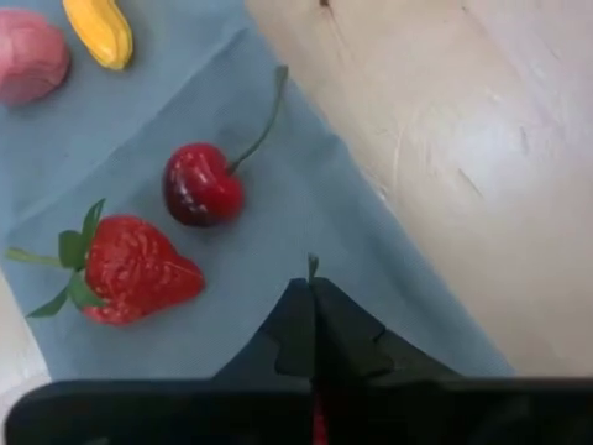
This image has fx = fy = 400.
Find the real distance, not the image one, between the strawberry at (131, 268) and the spot at pixel (475, 64). Roughly is fine.
Answer:
Approximately 112 millimetres
Say the depth of the strawberry at (131, 268). Roughly is fine.
Answer:
Approximately 104 millimetres
what is distance of the grey mat at (171, 105) to the camera
Roughly is fine.
Answer:
Approximately 125 millimetres
Say the depth of the spot at pixel (475, 64). Roughly is fine.
Answer:
Approximately 119 millimetres
